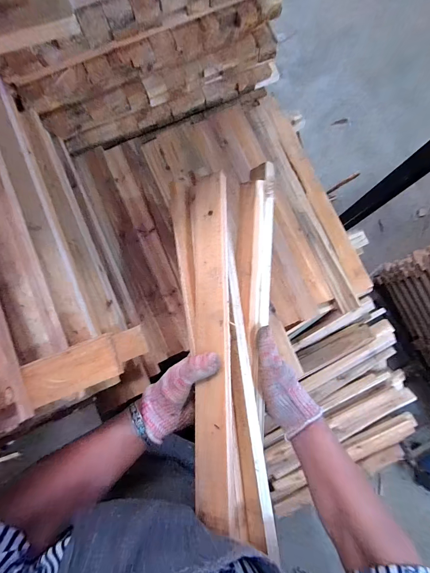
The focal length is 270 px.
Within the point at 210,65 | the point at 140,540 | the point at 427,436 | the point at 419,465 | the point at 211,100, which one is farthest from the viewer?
the point at 427,436

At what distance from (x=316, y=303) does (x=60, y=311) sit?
1.545 feet

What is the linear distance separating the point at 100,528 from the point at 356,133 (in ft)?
8.503

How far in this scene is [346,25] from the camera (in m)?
1.964

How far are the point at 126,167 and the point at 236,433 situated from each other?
1.906ft

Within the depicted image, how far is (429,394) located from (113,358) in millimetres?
2492

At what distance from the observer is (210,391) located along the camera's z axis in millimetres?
327

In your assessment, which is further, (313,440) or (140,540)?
(313,440)

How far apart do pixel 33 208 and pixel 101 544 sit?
389mm

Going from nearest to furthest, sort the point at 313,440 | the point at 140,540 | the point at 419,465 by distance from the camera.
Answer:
the point at 140,540 < the point at 313,440 < the point at 419,465

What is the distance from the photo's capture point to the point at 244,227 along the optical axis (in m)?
0.407

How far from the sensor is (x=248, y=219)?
0.398m

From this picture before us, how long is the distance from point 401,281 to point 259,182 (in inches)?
69.57

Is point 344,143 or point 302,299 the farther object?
point 344,143

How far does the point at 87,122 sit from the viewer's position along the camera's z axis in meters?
0.575

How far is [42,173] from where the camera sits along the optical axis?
0.433 meters

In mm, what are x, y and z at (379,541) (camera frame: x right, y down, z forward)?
(179, 278, 290)

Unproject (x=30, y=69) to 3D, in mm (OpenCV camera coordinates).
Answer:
(-302, -356, 438)

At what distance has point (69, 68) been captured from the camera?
475mm

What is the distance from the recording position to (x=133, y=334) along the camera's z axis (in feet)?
1.269

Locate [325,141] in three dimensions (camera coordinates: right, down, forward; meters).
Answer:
(0.887, -1.168, 2.148)

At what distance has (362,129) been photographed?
205.5cm

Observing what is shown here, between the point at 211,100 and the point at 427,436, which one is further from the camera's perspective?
the point at 427,436
